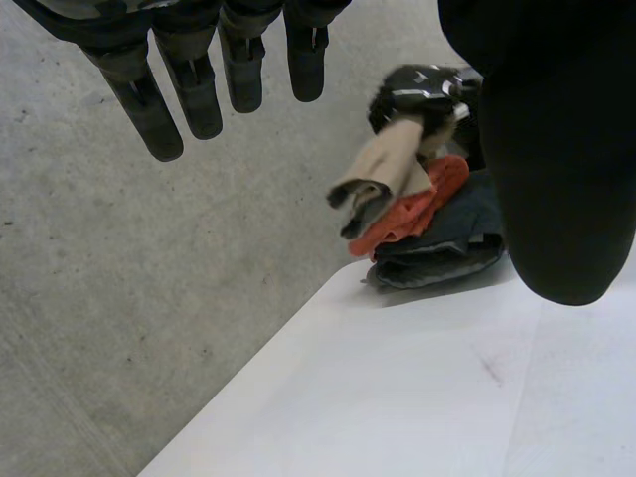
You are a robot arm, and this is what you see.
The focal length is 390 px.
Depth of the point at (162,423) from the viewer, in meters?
About 0.651 meters from the camera.
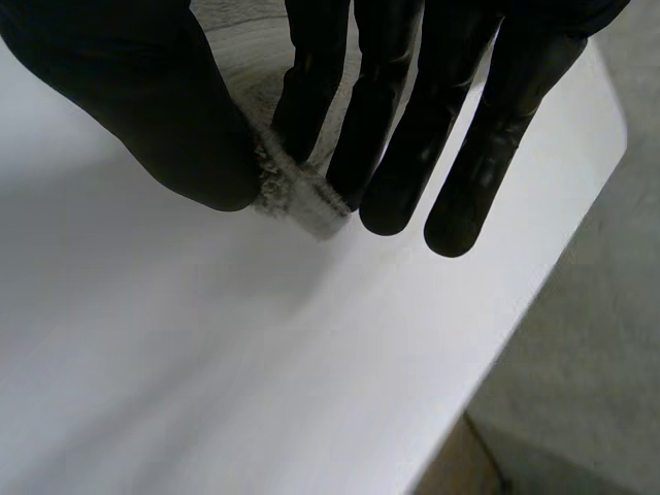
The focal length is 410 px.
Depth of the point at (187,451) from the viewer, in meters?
About 0.194 meters from the camera.
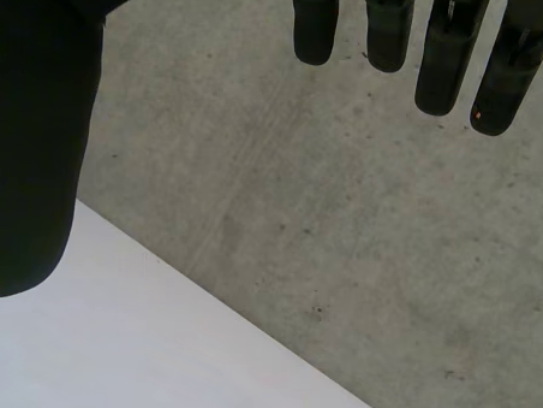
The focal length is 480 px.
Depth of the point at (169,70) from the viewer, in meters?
About 0.772 meters from the camera.
